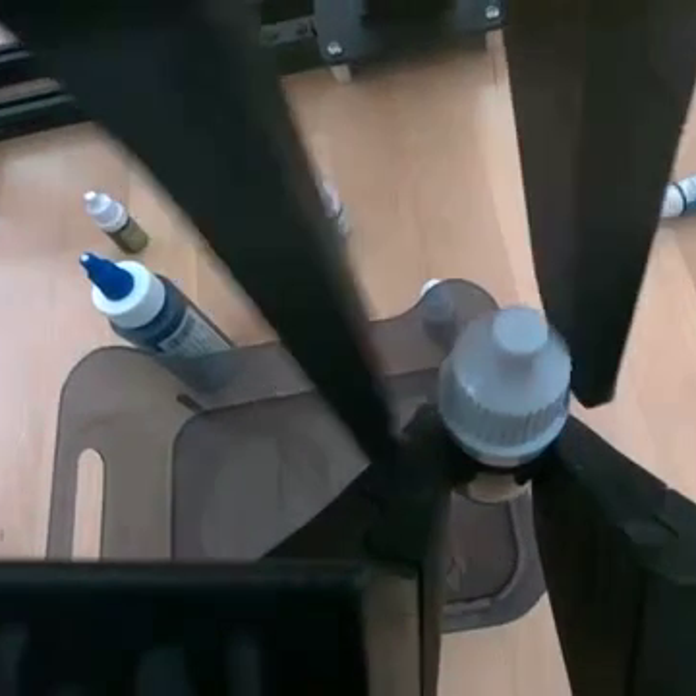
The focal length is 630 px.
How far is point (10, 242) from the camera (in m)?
0.419
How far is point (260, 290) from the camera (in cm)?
6.8
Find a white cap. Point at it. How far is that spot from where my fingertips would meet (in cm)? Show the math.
Where the fingertips would meet: pixel (491, 454), depth ~ 10.9 cm
White cap: pixel (505, 366), depth ~ 7.9 cm
Ahead = object depth - fingertip depth = 7.9 - 10.9 = -3.0 cm
Right of the fingertips ~ -0.1 cm
Down from the fingertips ~ -1.6 cm
Distance = sqrt(ahead**2 + right**2 + down**2) = sqrt((-3.0)**2 + (-0.1)**2 + (-1.6)**2) = 3.4 cm
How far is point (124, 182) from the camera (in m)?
0.427
